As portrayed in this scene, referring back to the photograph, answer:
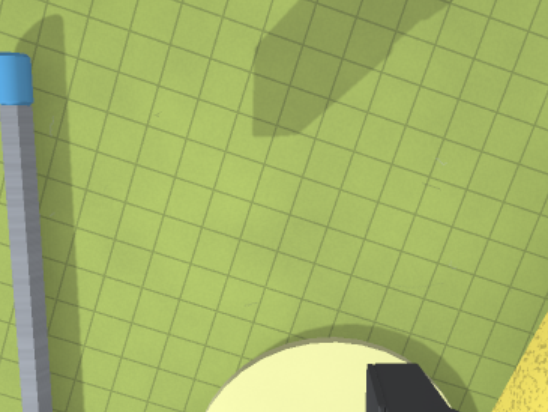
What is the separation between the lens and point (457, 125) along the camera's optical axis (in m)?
0.153

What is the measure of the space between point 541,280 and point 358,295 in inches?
2.21

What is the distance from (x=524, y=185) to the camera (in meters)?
0.155

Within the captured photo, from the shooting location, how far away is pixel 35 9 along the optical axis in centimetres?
15.1

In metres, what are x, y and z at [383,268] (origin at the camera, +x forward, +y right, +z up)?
(0.161, 0.033, -0.019)

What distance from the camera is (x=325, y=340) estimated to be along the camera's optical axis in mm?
162

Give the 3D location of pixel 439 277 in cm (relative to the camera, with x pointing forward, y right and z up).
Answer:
(16.1, 5.0, -2.2)

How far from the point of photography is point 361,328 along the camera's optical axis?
164mm

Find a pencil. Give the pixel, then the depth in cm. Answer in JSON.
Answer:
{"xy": [26, 260], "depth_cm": 15.4}

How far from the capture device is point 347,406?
16.4 centimetres

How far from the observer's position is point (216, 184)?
0.517ft

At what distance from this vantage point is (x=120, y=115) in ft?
0.509
